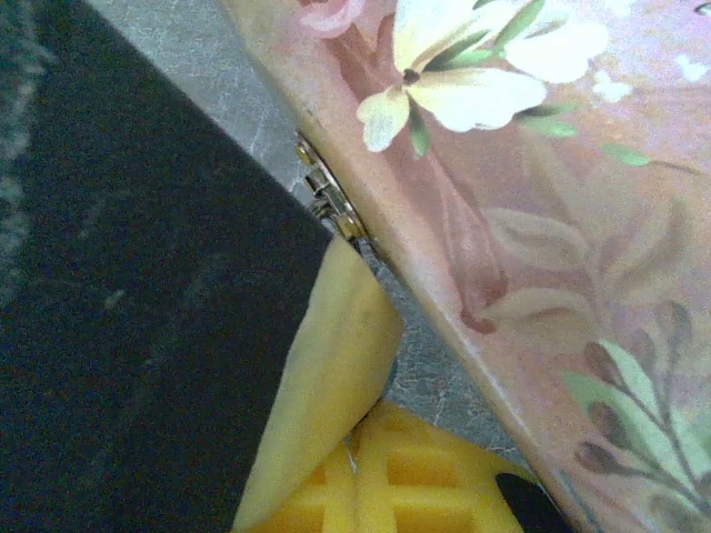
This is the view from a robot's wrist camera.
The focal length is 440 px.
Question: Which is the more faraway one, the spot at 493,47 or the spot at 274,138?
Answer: spot at 274,138

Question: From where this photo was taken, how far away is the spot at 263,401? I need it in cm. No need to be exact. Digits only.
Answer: 6

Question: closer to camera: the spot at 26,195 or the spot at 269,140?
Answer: spot at 26,195

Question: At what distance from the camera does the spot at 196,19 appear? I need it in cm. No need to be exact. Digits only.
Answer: 19

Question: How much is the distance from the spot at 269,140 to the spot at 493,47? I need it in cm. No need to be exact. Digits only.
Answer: 12

